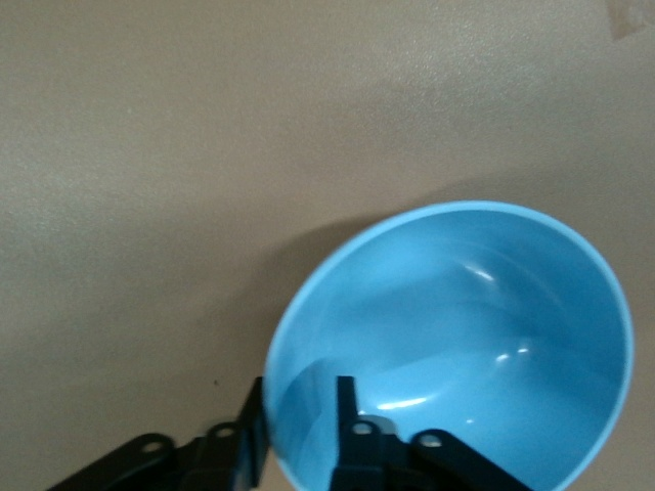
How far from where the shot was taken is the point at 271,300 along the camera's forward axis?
188mm

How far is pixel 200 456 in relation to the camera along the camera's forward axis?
0.343 feet

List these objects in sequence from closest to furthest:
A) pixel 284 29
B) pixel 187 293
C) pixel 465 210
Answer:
1. pixel 465 210
2. pixel 284 29
3. pixel 187 293

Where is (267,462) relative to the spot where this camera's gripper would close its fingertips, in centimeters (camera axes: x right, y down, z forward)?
(-2.3, 5.0, 4.3)

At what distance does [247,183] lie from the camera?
0.175 metres

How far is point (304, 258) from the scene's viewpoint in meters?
0.185

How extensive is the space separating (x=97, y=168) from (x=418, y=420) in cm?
18.2

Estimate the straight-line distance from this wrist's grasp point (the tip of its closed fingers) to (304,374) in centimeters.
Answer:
1.2

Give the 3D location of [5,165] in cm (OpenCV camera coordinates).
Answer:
(-13.6, -3.5, 16.4)

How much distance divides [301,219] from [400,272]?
5.0 centimetres

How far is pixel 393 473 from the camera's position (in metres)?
0.106

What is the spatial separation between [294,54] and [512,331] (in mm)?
153

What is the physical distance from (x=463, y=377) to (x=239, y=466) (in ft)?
0.386

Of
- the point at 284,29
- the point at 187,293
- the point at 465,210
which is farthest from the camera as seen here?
the point at 187,293

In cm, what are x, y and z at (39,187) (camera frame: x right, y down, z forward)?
(-12.4, -2.6, 16.7)

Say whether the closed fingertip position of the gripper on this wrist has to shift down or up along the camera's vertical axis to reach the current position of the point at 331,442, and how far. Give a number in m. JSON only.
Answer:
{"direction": "down", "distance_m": 0.019}

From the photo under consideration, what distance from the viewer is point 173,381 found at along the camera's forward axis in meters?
0.192

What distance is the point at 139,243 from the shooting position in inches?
6.94

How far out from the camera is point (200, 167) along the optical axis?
17.1cm

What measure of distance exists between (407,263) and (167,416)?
0.141 metres

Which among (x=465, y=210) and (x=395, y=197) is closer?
(x=465, y=210)

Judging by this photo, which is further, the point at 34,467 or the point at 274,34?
the point at 34,467

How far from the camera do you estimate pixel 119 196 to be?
171 mm

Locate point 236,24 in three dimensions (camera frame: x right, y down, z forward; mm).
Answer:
(-38, -92, 160)

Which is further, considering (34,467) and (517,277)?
(34,467)

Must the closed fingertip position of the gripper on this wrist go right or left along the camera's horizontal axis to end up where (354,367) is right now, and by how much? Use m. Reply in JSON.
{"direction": "right", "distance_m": 0.021}

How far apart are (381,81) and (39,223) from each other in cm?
16.0
